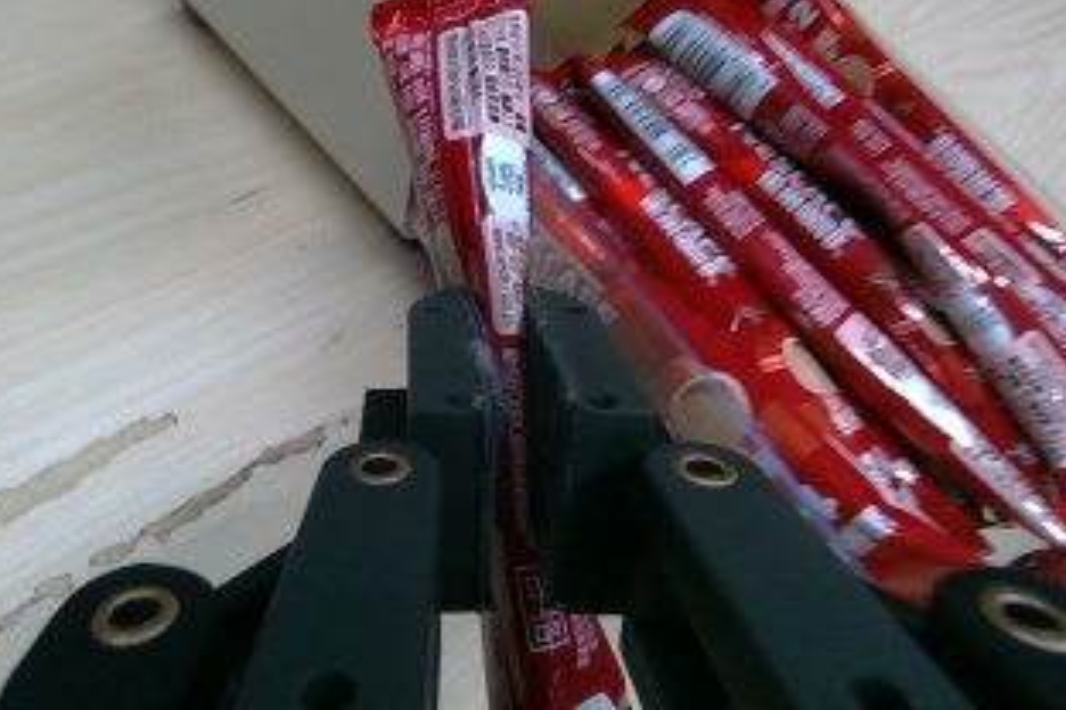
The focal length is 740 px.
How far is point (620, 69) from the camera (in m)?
0.191
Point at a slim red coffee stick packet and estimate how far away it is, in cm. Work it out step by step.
Position in the image: (845, 339)
Opposite edges: (585, 79), (1046, 540)
Span in pixels = sqrt((1046 - 585)**2 + (540 - 79)**2) = 652 px
Real span ~ 13.3 cm
Depth = focal length * real span / span in pixels = 740 * 13.3 / 652 = 15.1 cm
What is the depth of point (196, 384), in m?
0.193
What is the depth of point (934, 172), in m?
0.176
